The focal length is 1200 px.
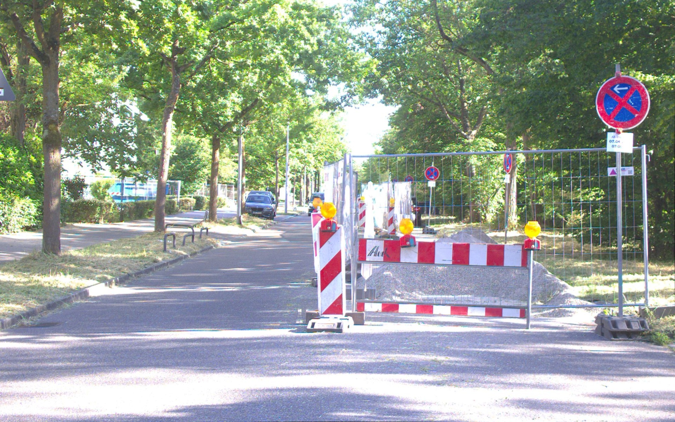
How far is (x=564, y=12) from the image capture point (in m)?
20.8

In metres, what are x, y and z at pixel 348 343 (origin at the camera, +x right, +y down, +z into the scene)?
(0.14, 1.40, 12.49)

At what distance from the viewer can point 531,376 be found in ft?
34.0

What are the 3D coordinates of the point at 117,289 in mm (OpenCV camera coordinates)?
(-3652, 1376, 20174)

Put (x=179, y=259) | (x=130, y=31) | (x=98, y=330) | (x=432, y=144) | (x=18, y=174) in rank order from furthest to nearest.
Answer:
(x=432, y=144) → (x=18, y=174) → (x=179, y=259) → (x=130, y=31) → (x=98, y=330)

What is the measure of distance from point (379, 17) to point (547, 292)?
34.0m

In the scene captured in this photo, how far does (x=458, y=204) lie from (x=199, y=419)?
68.0 metres

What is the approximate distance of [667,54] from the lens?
21557mm

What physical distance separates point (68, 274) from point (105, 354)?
9037mm

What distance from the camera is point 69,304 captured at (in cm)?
1722

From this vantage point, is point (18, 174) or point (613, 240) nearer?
point (613, 240)

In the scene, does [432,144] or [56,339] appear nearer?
[56,339]

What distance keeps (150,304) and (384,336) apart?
524 centimetres

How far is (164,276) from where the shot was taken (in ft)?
75.1

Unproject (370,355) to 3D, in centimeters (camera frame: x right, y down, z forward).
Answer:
(34, 142, 1153)

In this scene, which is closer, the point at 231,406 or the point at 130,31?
the point at 231,406

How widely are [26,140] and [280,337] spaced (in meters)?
28.6

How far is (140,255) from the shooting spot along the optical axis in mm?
26820

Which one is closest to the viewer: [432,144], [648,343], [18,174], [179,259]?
[648,343]

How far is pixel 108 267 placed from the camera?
22667mm

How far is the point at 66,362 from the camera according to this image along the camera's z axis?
11.4 m

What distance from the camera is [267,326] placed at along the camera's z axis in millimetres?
14245

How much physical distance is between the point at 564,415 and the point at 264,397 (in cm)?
223
